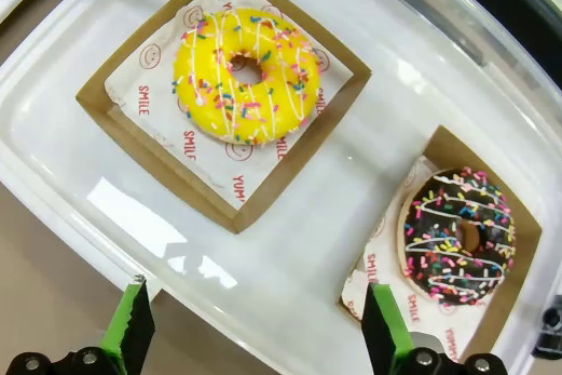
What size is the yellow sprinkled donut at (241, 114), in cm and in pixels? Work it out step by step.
Actual size ≈ 8.9 cm
Edges: (177, 59), (316, 94)
Apparent size = √((316 − 177)² + (94 − 59)²) = 143 px
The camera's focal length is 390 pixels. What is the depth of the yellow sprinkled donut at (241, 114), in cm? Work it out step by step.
Distance from the camera = focal length × actual size ÷ apparent size = 390 × 8.9 ÷ 143 = 24.3 cm
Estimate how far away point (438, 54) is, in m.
0.286
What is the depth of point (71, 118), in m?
0.240
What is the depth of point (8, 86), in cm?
22.5
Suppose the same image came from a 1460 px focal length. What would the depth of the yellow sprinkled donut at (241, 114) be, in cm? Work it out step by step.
Distance from the camera = focal length × actual size ÷ apparent size = 1460 × 8.9 ÷ 143 = 90.9 cm
